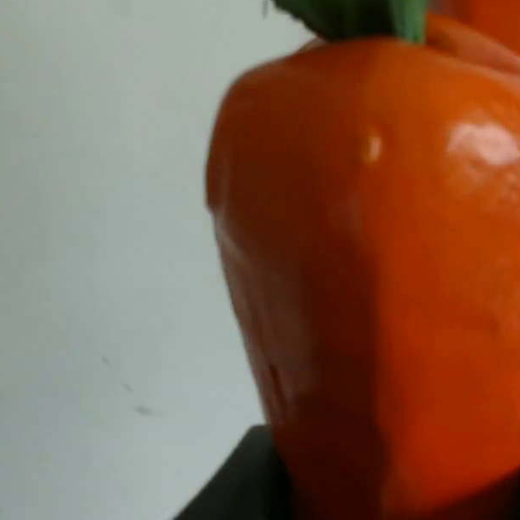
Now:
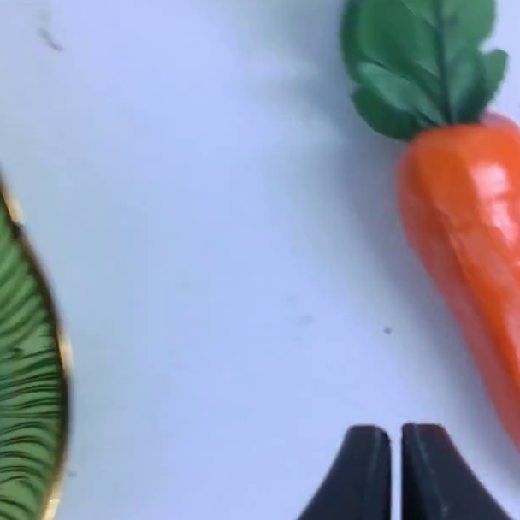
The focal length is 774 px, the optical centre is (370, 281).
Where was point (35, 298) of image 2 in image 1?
out of view
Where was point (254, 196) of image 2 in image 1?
out of view
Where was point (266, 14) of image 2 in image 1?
out of view
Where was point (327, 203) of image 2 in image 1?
out of view
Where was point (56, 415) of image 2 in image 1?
out of view
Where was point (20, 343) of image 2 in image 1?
out of view
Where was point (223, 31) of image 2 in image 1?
out of view
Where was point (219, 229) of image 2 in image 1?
out of view
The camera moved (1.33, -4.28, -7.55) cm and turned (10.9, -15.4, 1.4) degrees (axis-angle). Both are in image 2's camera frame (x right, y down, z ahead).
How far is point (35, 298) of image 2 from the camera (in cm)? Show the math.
Same point in image 1: out of view, so can't triangulate
Depth ~ 22.4 cm
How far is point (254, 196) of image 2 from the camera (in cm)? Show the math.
Same point in image 1: out of view, so can't triangulate
Depth ~ 24.7 cm
